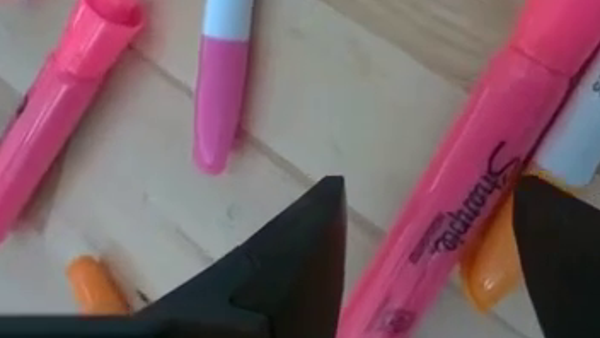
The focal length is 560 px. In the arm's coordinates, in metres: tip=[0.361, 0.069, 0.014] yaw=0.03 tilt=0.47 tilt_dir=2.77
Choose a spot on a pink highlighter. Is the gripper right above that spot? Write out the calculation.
Pink highlighter: at (493, 173)
Spot straight below the gripper: (447, 178)
Gap right in the picture ≈ 0.009 m
Gap up in the picture ≈ 0.002 m
Picture right, in the arm's axes = (cos(yaw), sin(yaw)) = (cos(0.03), sin(0.03)) = (1.000, 0.030)
Picture up, in the arm's axes = (-sin(yaw), cos(yaw)) = (-0.030, 1.000)
Move = gap right × picture right + gap up × picture up = 0.009 × (1.000, 0.030) + 0.002 × (-0.030, 1.000) = (0.009, 0.002) m
Goal = tip + move = (0.361, 0.069) + (0.009, 0.002) = (0.370, 0.071) m
Length of the move = √(0.009² + 0.002²) = 0.009 m
Lined up (within 0.02 m)? 0.009 < 0.02, so yes
